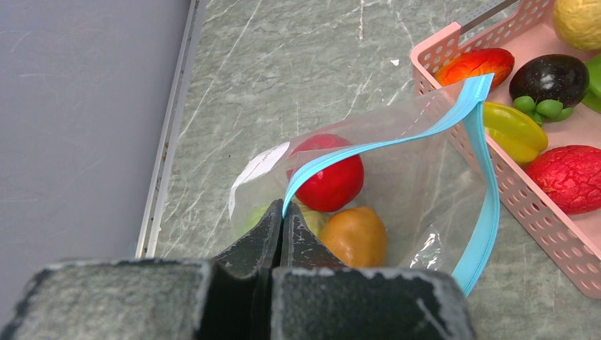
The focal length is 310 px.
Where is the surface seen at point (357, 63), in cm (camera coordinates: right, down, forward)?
(8.2, -15.4, 43.4)

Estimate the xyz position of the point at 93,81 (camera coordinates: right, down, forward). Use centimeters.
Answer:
(-27.4, -12.0, 40.2)

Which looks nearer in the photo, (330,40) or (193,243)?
(193,243)

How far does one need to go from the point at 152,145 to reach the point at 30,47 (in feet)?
0.647

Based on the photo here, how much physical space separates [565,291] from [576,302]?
1.1cm

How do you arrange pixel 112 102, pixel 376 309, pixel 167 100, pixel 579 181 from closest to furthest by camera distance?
pixel 376 309, pixel 579 181, pixel 112 102, pixel 167 100

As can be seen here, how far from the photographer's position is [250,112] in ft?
1.474

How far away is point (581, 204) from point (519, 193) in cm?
4.8

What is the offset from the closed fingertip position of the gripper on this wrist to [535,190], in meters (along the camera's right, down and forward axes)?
(0.200, -0.002, 0.100)

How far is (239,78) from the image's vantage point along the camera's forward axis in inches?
18.75

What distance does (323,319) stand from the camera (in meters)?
0.030

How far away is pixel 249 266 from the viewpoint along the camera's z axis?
73mm

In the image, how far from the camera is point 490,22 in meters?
0.394

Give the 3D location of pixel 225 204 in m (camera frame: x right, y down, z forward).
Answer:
(-0.099, 0.043, 0.408)

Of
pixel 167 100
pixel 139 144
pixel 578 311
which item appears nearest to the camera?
pixel 578 311

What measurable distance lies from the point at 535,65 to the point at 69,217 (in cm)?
54.6

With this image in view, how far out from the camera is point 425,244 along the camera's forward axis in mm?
332

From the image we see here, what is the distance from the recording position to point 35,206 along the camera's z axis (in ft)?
1.081

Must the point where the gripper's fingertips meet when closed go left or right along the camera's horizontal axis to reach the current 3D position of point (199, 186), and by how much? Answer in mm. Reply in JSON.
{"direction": "left", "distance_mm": 134}

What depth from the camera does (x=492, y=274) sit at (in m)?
0.307

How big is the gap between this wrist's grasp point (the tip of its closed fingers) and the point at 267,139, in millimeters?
286

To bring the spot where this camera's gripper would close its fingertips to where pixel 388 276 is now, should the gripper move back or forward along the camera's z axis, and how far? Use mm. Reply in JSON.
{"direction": "back", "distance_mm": 116}

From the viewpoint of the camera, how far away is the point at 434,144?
0.367 m

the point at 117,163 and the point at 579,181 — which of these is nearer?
the point at 579,181

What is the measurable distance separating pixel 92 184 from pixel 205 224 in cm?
15.5

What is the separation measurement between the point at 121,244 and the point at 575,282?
1.744ft

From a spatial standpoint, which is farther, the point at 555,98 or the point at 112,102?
the point at 112,102
